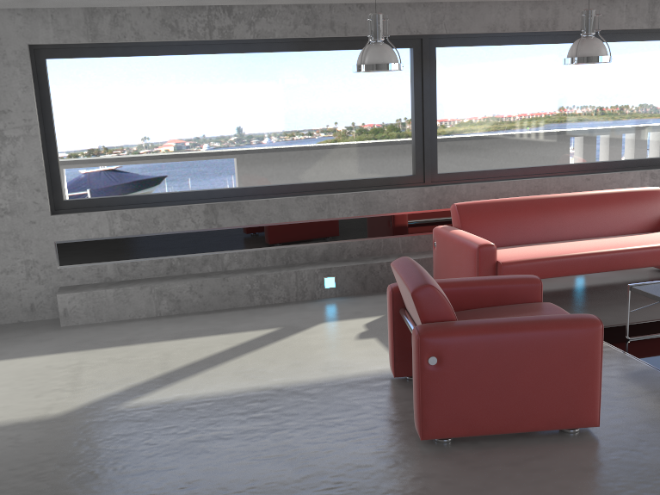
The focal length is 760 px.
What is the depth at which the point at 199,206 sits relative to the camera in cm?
731

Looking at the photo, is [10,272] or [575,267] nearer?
[575,267]

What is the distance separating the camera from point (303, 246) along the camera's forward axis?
762 centimetres

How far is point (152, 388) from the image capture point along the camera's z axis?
5252 millimetres

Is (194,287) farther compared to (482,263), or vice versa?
(194,287)

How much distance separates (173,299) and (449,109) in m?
3.38

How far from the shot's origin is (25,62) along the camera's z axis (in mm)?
6735

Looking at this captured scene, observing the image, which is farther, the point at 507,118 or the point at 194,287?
the point at 507,118

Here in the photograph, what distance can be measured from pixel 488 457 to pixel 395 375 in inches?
47.6

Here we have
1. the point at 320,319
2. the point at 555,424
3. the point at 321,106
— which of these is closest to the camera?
the point at 555,424

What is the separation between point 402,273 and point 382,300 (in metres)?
2.73

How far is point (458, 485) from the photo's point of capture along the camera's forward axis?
12.3ft

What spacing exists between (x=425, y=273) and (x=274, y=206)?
3286 millimetres

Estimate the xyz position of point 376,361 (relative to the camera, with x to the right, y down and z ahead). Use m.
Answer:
(0.34, 0.84, 5.57)

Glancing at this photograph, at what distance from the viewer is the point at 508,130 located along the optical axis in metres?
8.10

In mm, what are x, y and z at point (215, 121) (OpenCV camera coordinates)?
(-1091, -1196, 7355)

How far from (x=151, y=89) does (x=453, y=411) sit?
450cm

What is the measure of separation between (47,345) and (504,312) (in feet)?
12.4

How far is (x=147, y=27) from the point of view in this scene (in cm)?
692

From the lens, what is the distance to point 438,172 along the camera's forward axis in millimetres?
7992

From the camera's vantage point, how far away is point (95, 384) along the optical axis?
212 inches

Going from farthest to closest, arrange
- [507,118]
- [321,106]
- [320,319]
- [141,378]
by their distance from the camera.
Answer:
[507,118], [321,106], [320,319], [141,378]

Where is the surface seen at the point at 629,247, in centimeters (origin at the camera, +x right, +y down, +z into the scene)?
(261, 0, 661)
